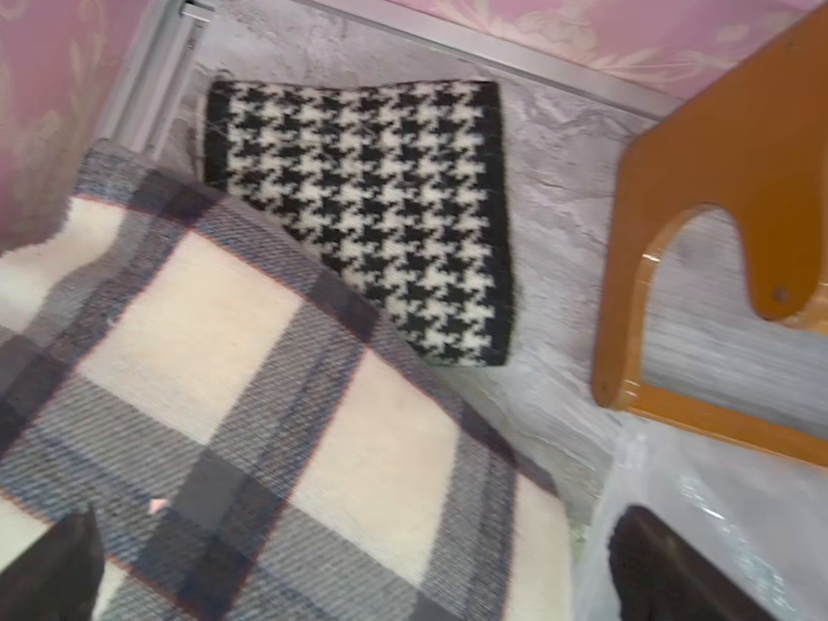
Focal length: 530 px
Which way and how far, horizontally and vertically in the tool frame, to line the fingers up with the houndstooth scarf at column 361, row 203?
Go 0.3 cm right and 5.3 cm down.
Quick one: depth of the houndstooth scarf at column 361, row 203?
Depth: 34.8 cm.
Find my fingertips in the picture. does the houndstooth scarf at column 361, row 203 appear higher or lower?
In the picture, the houndstooth scarf at column 361, row 203 appears higher than the fingertips.
